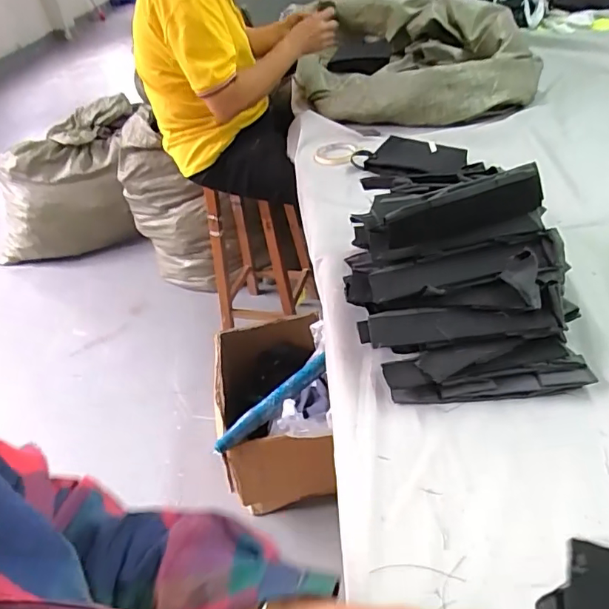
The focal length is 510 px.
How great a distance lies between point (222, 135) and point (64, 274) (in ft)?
4.73

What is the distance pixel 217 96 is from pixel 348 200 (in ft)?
1.67

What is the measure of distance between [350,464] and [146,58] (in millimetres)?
1161

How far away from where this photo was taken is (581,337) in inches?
21.80

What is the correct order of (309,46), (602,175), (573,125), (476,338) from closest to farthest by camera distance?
(476,338) → (602,175) → (573,125) → (309,46)

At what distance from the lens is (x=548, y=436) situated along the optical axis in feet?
1.53

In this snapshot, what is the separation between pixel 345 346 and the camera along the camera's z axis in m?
0.60

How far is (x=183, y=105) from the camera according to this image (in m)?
1.28

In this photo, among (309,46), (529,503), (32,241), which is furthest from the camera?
(32,241)

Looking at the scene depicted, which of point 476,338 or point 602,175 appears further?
point 602,175

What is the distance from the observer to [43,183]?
2281mm

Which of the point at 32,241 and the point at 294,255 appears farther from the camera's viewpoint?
the point at 32,241

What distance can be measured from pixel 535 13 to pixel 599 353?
1770 mm

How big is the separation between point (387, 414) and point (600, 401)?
0.20 m

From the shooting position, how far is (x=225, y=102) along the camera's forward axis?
120.7 centimetres

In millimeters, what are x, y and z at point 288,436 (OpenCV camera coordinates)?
(-34, 280, 1075)

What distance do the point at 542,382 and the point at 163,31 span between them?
3.615 ft

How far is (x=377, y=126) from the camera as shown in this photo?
3.847 feet

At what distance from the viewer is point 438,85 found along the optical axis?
1.06 meters

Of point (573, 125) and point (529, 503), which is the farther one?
point (573, 125)

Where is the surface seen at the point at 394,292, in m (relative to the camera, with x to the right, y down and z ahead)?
(0.096, -0.013, 0.544)

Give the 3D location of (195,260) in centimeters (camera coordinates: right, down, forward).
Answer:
(-41.3, -16.6, 194.8)

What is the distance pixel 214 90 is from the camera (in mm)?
1172
